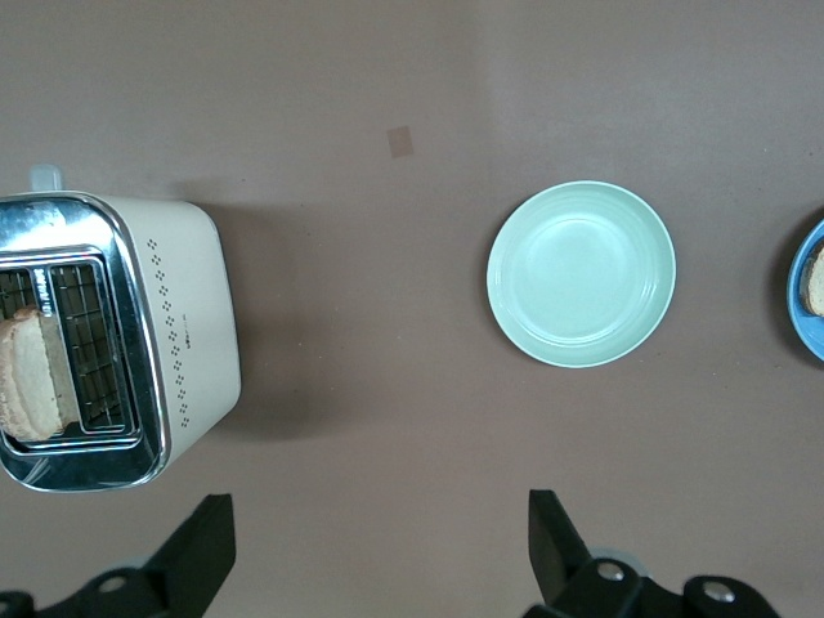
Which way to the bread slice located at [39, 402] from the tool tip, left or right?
Left
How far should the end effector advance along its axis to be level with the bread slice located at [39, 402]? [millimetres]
218 millimetres
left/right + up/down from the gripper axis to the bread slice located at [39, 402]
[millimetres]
Left 283 millimetres; down 25 millimetres
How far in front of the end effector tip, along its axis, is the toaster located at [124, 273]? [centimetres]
22.7 centimetres
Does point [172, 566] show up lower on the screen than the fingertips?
Yes
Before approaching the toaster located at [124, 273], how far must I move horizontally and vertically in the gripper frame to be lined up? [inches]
Left 8.5 inches; up 2.9 inches
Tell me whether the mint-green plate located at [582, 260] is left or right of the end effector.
Right
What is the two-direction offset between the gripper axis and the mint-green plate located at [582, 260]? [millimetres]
Right 190 millimetres; up 87 millimetres
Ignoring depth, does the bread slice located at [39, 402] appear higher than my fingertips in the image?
Yes
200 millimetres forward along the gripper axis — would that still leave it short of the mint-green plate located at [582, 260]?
Yes
